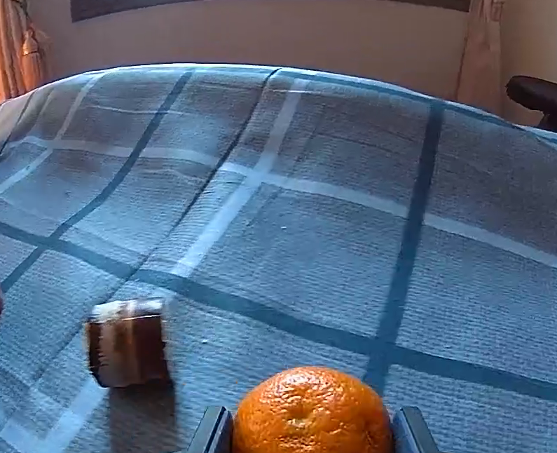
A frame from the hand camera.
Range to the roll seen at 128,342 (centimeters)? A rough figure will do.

14 centimeters

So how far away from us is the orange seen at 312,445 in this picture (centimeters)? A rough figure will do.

9 centimeters

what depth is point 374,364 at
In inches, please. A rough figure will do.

7 inches

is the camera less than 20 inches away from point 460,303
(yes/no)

yes

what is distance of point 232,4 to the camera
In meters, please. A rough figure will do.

1.22 meters

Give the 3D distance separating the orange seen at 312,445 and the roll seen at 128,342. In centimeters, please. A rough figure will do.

8 centimeters

